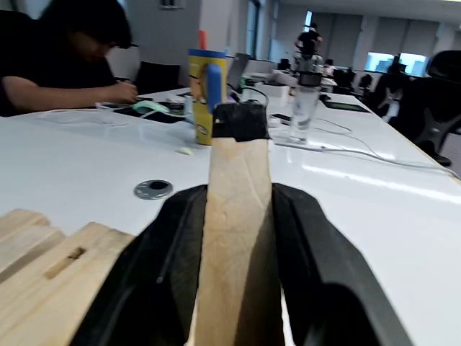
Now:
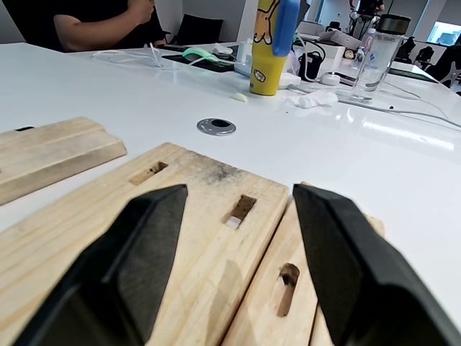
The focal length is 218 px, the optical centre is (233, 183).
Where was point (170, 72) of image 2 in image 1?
[120, 128]
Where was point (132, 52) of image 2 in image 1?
[82, 109]
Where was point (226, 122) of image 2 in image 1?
[164, 182]
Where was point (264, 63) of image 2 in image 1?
[204, 119]
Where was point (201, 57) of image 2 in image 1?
[152, 110]
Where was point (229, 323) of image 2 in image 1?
out of view
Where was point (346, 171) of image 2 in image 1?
hidden
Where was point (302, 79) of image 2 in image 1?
hidden
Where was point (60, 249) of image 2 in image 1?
out of view
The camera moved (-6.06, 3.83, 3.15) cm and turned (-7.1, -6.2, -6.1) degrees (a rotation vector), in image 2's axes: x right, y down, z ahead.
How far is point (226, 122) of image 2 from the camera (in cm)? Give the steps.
Match in image 1: (164, 182)
Lens distortion: small
Without the rotation = (164, 182) rotated by (7.1, 6.2, 6.1) degrees = (191, 149)
Parallax in x = 191 − 226 = -35 px
Pixels from centre = 191 − 233 = -42 px
Depth = (focal length × move right − pixels from centre × move ahead) / parallax = (218 × (-6.06) − (-42) × 3.15) / (-35) = (-1321.08 − (-132.3)) / (-35) = -1188.78 / (-35) = 34.0 cm
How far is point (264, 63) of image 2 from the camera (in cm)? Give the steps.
Match in image 1: (204, 119)
Lens distortion: small
Without the rotation = (204, 119) rotated by (7.1, 6.2, 6.1) degrees = (236, 87)
Parallax in x = 236 − 264 = -28 px
Pixels from centre = 236 − 233 = 3 px
Depth = (focal length × move right − pixels from centre × move ahead) / parallax = (218 × (-6.06) − 3 × 3.15) / (-28) = (-1321.08 − 9.45) / (-28) = -1330.53 / (-28) = 47.5 cm
